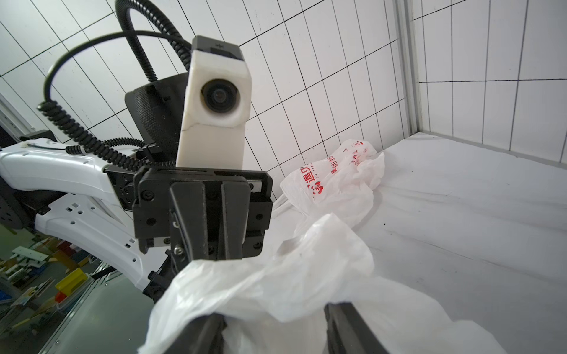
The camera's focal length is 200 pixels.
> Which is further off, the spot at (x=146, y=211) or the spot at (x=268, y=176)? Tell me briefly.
Farther: the spot at (x=268, y=176)
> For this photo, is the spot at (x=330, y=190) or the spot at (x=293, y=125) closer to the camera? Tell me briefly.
The spot at (x=330, y=190) is nearer.
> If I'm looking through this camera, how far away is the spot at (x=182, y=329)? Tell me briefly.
About 6.6 centimeters.
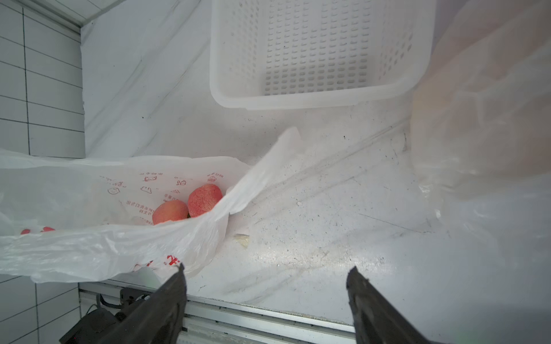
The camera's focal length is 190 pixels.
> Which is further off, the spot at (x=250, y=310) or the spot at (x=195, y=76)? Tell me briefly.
Farther: the spot at (x=195, y=76)
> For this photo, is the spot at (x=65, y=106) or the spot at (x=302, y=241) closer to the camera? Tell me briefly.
The spot at (x=302, y=241) is nearer.
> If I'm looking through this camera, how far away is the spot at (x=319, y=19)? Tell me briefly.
About 32.8 centimeters.
